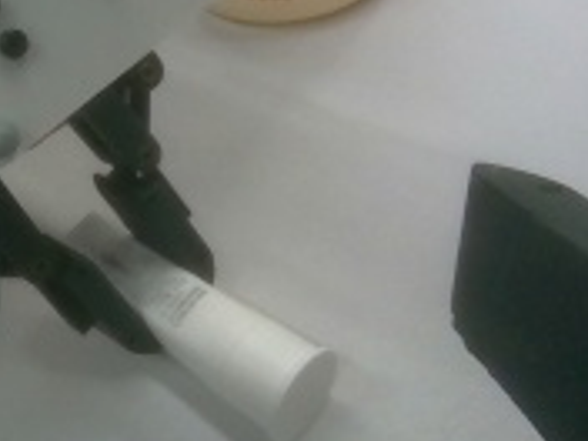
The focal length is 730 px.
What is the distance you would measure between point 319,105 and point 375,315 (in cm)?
9.5

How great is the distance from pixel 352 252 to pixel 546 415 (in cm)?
14.6

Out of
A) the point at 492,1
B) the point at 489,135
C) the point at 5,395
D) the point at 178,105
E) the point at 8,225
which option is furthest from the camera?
the point at 492,1

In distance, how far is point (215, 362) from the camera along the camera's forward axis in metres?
0.189

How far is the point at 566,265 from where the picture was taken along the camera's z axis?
0.086 metres

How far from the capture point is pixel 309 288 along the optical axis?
9.00 inches

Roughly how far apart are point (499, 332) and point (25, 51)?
107mm

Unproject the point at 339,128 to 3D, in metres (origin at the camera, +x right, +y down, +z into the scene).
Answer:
(0.016, -0.034, 0.273)

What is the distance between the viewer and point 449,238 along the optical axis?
239 millimetres

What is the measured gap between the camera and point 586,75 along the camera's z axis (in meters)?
0.284

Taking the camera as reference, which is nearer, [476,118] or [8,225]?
[8,225]

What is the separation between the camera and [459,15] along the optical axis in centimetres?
31.2

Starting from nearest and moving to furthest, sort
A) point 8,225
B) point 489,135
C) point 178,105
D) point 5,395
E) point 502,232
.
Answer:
point 502,232, point 8,225, point 5,395, point 489,135, point 178,105

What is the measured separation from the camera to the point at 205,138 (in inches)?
10.75

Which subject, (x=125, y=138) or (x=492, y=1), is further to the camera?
(x=492, y=1)

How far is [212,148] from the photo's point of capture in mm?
270

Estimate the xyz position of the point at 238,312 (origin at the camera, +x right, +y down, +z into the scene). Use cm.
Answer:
(-1.5, 2.4, 19.6)

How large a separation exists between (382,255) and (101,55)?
0.116 m

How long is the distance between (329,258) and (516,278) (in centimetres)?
14.2

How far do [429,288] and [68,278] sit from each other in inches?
4.16

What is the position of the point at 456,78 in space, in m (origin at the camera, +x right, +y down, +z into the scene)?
(0.060, -0.054, 0.287)

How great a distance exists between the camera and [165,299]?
0.203m

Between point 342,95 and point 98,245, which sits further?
point 342,95
